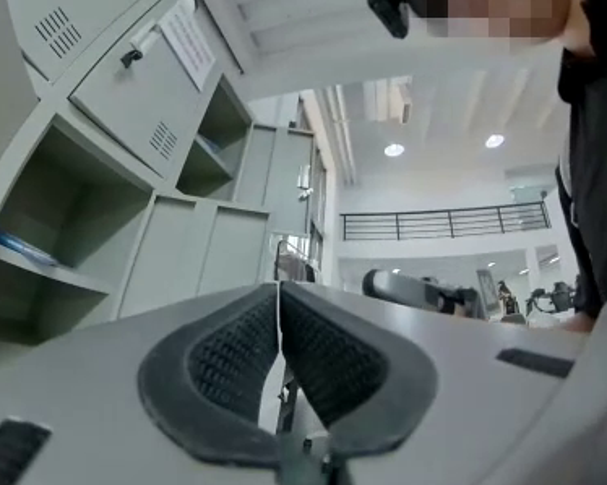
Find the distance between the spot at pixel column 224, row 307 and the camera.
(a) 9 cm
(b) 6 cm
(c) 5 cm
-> a
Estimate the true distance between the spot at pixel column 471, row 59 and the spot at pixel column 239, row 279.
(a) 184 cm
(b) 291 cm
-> a
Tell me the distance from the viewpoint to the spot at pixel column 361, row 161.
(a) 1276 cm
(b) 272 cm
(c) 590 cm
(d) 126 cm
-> c
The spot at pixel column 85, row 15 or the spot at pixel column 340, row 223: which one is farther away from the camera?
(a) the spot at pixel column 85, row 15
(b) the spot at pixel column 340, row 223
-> b
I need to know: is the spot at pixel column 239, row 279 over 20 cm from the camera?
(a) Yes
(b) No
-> a
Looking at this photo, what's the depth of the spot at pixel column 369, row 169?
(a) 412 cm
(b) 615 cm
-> b
